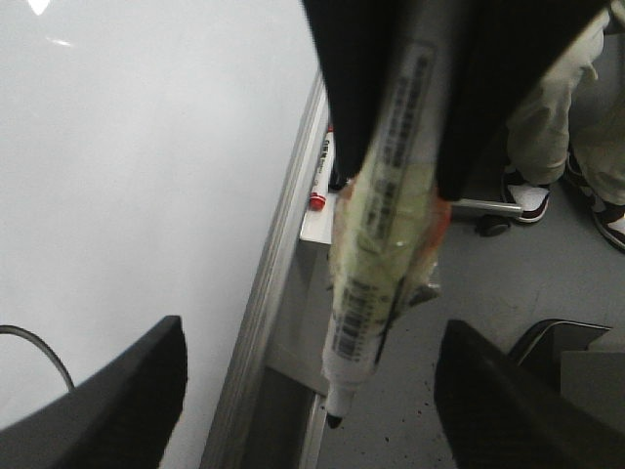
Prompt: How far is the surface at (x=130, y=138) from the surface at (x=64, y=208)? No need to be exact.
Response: About 4 cm, straight-line.

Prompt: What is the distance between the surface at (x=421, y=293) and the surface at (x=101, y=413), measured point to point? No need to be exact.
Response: It's about 8 cm.

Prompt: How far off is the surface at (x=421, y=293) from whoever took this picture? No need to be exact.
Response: Looks like 12 cm.

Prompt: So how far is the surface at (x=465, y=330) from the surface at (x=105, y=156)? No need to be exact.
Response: They're about 17 cm apart.

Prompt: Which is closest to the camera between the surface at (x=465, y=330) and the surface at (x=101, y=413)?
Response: Going with the surface at (x=101, y=413).

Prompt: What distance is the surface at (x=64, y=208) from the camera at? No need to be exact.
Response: Close to 20 cm.

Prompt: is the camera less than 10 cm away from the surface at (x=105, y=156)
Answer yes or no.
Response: No.

